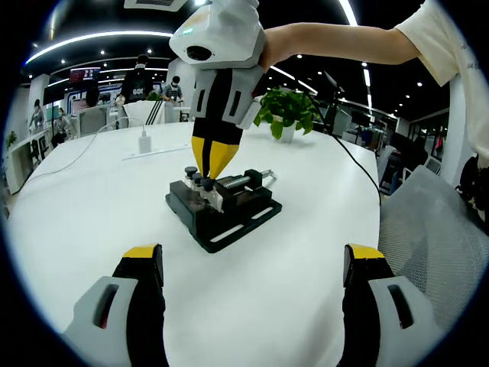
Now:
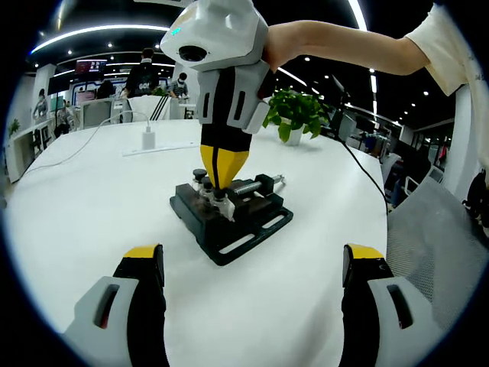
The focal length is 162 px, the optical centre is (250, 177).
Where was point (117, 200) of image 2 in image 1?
[117, 200]
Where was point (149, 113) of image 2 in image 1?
[144, 118]
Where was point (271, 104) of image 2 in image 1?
[263, 103]
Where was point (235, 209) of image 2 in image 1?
[223, 200]
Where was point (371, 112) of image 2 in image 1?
[366, 105]
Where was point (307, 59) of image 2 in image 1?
[299, 56]
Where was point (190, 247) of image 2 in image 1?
[184, 239]
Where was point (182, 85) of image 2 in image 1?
[175, 88]
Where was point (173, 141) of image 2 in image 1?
[169, 144]
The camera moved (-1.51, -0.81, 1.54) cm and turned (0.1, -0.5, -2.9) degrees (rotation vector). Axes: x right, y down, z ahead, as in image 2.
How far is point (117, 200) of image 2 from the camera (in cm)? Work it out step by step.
In image 1: (117, 200)
Lens distortion: too large to triangulate
Depth by eye ≈ 19.2 cm
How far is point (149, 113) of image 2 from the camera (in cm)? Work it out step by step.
In image 1: (144, 118)
Lens distortion: too large to triangulate
Depth by eye ≈ 85.8 cm
